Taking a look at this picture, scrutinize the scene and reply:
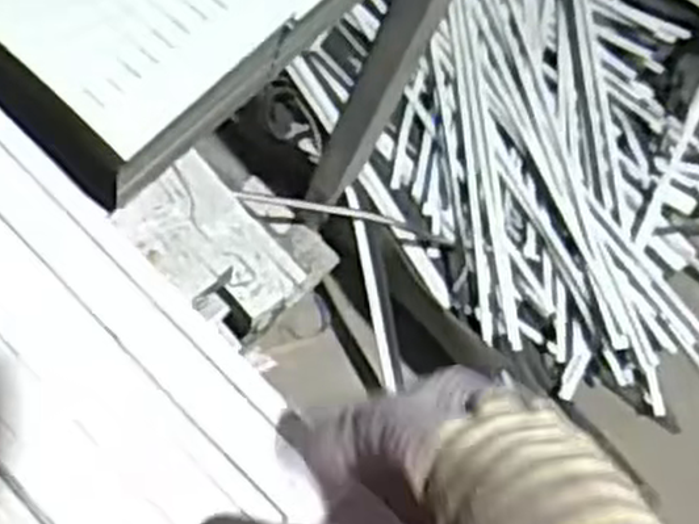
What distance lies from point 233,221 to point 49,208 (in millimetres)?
666

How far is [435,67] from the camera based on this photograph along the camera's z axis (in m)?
1.46

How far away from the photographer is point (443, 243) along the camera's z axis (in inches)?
54.28

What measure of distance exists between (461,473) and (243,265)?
73.2 cm

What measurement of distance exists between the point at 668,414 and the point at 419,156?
0.47m

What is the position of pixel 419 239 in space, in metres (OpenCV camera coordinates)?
(0.086, -0.032, 1.382)

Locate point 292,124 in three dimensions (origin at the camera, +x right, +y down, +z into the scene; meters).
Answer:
(-0.086, -0.198, 1.423)

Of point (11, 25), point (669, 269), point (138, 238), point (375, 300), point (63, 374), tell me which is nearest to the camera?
point (63, 374)

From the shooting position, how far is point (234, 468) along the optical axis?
34.9 cm

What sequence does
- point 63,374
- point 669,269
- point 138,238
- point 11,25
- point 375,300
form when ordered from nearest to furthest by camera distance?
point 63,374
point 11,25
point 138,238
point 375,300
point 669,269

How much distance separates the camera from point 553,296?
1.41m

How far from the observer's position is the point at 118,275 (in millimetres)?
363

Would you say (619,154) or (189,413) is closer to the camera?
(189,413)

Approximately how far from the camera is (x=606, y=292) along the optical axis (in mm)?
1414

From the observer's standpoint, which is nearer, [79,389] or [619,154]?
[79,389]

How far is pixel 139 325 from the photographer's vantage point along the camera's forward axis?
357 mm

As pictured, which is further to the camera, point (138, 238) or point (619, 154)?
point (619, 154)

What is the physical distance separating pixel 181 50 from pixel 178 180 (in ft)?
2.04

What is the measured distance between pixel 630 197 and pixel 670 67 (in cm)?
25.1

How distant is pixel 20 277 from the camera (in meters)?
0.35

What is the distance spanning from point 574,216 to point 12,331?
1180 mm

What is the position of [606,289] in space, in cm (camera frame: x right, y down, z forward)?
(32.7, 3.4, 141.5)

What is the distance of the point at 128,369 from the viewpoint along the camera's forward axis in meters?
0.35
